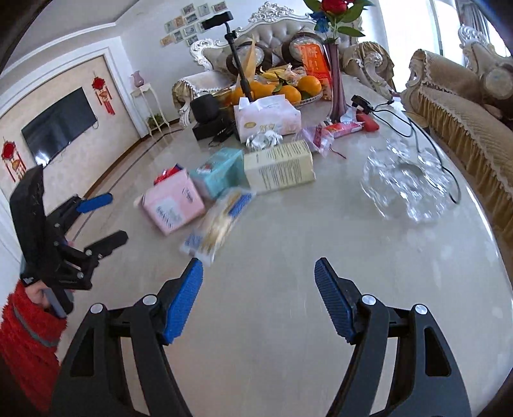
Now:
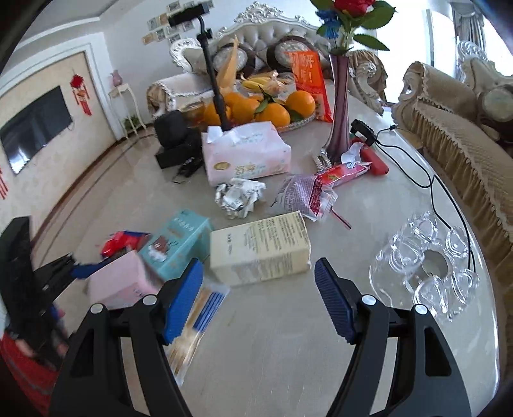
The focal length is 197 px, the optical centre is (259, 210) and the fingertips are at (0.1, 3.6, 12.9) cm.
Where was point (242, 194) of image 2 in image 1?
[266, 138]
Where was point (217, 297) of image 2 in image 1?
[246, 197]
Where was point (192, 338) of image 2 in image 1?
[226, 221]
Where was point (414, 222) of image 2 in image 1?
[390, 145]
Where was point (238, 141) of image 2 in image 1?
[261, 109]
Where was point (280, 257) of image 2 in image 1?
[291, 162]
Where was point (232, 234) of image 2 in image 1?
[259, 154]
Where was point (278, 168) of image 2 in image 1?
[291, 128]
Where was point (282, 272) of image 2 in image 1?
[294, 180]
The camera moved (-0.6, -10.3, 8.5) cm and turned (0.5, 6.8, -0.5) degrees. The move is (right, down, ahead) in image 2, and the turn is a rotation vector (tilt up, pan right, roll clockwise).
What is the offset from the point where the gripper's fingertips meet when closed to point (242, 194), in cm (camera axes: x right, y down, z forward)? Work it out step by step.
In image 1: (266, 138)
Lens distortion: too large to triangulate
Estimated depth ≈ 25.1 cm
Right of the camera = (x − centre x) × depth ÷ focal length = (242 − 259) × 25.1 ÷ 197 = -2.2 cm
Down from the camera = (y − centre y) × depth ÷ focal length = (194 − 210) × 25.1 ÷ 197 = -2.0 cm
Offset = (right, down, depth) − fingertips = (-2.2, -2.0, 25.1) − (0.1, 3.6, 12.9) = (-2.3, -5.6, 12.2) cm
If I closed now, would that point be between the fingertips? no
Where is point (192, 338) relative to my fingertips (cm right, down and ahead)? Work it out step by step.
In image 1: (226, 221)
Lens distortion: too large to triangulate
Estimated depth ≈ 14.7 cm
Right of the camera ≈ -6.2 cm
Down from the camera ≈ 12.0 cm
Offset = (right, down, depth) − fingertips = (-6.2, 12.0, 14.7) − (0.1, 3.6, 12.9) = (-6.3, 8.4, 1.8) cm
If I closed now, would that point be between the fingertips? no
